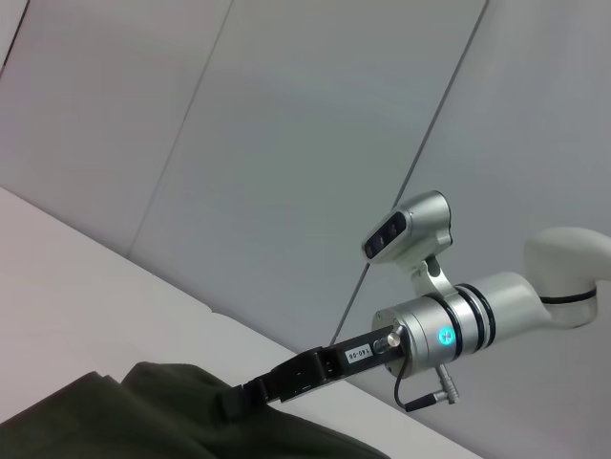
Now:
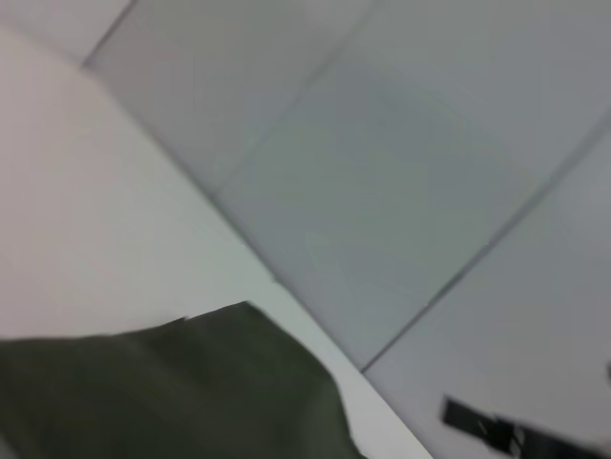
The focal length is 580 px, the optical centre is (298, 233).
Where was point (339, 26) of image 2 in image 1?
[188, 54]
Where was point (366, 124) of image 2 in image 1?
[246, 136]
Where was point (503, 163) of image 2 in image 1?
[378, 128]
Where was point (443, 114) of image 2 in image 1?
[311, 103]
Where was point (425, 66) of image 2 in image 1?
[279, 65]
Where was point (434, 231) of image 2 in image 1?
[342, 212]
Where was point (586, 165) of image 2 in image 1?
[450, 105]
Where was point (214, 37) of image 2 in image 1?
[75, 104]
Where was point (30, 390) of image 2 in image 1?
out of view
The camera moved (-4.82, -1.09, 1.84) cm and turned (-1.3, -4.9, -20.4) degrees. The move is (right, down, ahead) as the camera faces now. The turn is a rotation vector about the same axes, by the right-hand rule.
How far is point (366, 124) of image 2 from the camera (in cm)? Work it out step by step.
Same point in image 1: (246, 136)
Lens distortion: small
Corrected for the turn = (246, 136) rotated by (1.3, 4.9, 20.4) degrees = (334, 119)
Disparity in x = 334 − 366 = -32 px
Pixels from centre = 334 − 298 = 36 px
Depth = (focal length × move right − pixels from centre × move ahead) ÷ disparity = (580 × (-4.82) − 36 × 1.84) ÷ (-32) = (-2795.6 − 66.24) ÷ (-32) = -2861.84 ÷ (-32) = 89.4 cm
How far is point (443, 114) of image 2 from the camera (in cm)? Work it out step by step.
Same point in image 1: (311, 103)
Lens distortion: small
Corrected for the turn = (311, 103) rotated by (1.3, 4.9, 20.4) degrees = (408, 110)
Disparity in x = 408 − 443 = -35 px
Pixels from centre = 408 − 298 = 110 px
Depth = (focal length × move right − pixels from centre × move ahead) ÷ disparity = (580 × (-4.82) − 110 × 1.84) ÷ (-35) = (-2795.6 − 202.4) ÷ (-35) = -2998 ÷ (-35) = 85.7 cm
